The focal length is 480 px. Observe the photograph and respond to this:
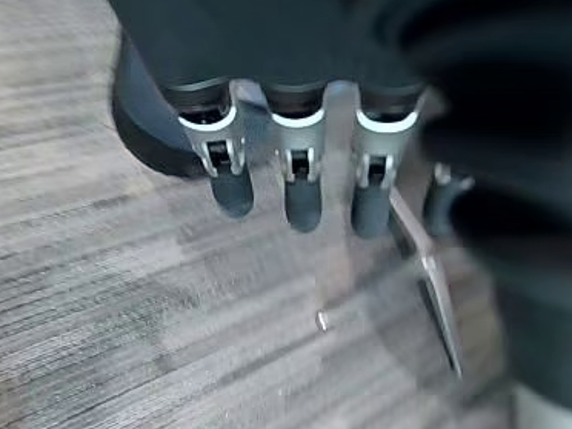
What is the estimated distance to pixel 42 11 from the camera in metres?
0.650

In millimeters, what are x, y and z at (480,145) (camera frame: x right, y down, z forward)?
(27, -10, 66)

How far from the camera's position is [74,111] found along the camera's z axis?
2.102 ft

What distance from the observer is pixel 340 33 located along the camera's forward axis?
0.271 ft

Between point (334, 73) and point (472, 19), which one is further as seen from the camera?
point (334, 73)

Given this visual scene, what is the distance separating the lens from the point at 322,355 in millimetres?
717

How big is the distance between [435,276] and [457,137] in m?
0.810

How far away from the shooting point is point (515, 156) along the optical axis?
61 millimetres

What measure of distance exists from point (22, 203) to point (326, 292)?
1.297 ft

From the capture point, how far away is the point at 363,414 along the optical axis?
72.4 centimetres

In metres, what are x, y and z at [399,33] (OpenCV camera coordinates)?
(0.016, -0.024, 0.069)

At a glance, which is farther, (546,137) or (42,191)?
(42,191)

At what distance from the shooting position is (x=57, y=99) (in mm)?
637

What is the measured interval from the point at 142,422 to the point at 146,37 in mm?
585

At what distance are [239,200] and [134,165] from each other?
492mm

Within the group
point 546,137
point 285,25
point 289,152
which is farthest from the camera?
point 289,152

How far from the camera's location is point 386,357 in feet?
2.523

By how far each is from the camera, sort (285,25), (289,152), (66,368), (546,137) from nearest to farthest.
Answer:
(546,137) < (285,25) < (289,152) < (66,368)

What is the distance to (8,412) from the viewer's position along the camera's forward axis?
539mm

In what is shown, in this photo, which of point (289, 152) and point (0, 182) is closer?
point (289, 152)

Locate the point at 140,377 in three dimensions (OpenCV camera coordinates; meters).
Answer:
(-0.173, 0.198, 0.597)

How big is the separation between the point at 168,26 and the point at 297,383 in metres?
0.657

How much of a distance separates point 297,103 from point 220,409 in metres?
0.581
